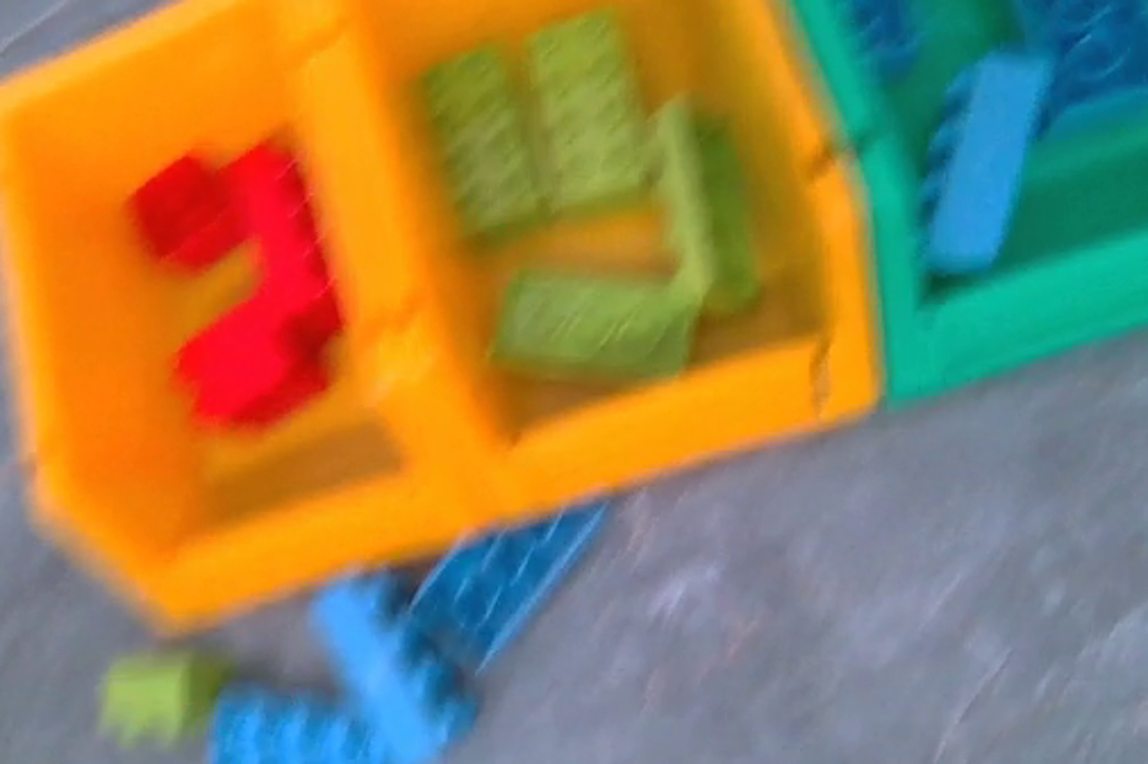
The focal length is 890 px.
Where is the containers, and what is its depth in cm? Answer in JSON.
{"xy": [451, 474], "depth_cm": 26.2}
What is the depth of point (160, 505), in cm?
30.3
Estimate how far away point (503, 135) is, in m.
0.293
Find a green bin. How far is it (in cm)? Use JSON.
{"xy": [1055, 317], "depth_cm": 23.7}
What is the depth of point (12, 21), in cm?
38.7
